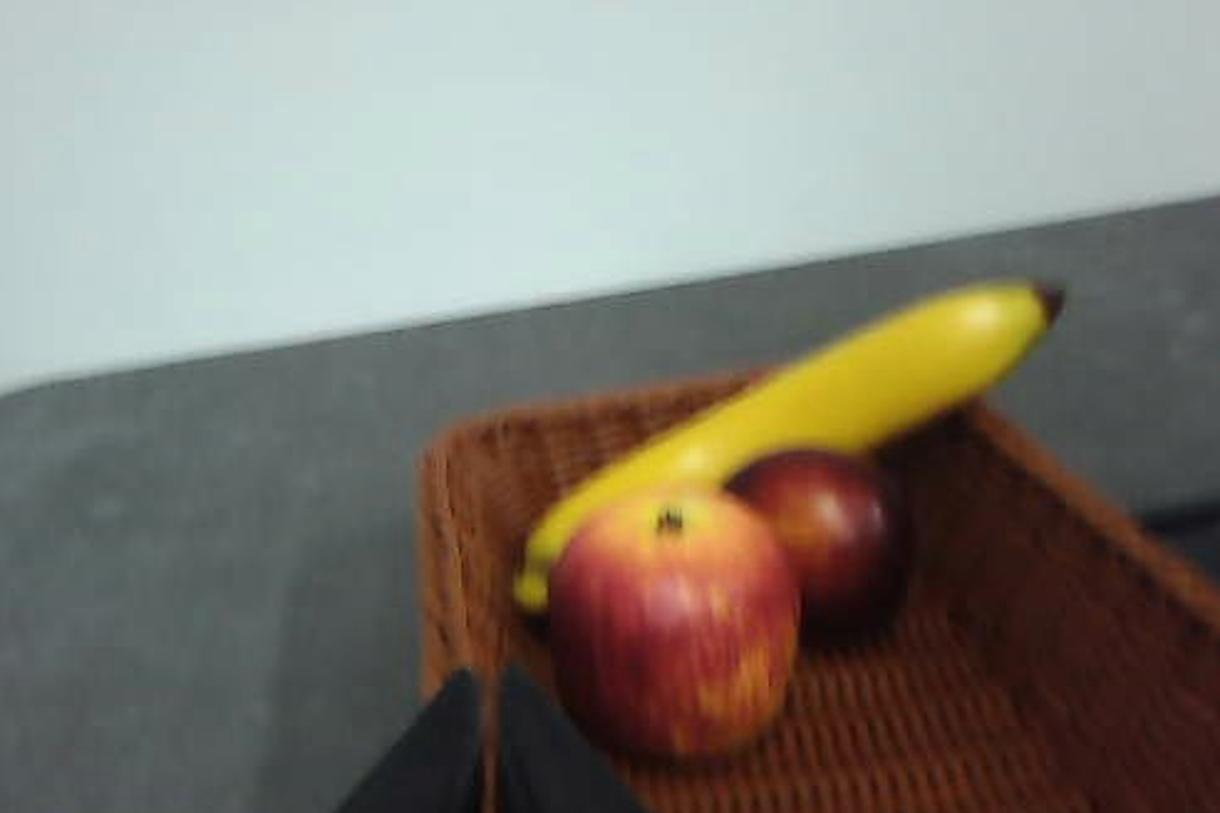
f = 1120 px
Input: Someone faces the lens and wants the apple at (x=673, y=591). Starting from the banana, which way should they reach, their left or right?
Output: right
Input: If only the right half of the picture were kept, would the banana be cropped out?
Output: no
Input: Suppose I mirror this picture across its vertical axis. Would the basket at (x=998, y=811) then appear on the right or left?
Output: left
